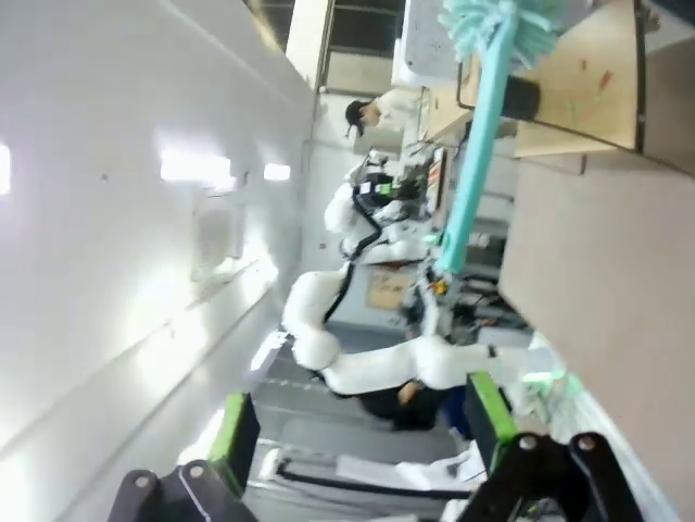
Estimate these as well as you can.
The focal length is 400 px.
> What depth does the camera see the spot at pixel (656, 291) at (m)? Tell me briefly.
Looks like 0.473m.
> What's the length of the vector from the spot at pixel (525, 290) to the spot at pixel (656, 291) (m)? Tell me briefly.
roughly 0.581m
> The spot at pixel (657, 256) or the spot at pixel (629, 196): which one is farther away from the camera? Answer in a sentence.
The spot at pixel (629, 196) is further.
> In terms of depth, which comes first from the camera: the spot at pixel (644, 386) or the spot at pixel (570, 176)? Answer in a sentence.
That would be the spot at pixel (644, 386).
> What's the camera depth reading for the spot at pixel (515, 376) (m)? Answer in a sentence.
I'd estimate 0.968m.
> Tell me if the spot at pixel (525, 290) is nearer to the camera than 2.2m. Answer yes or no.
Yes
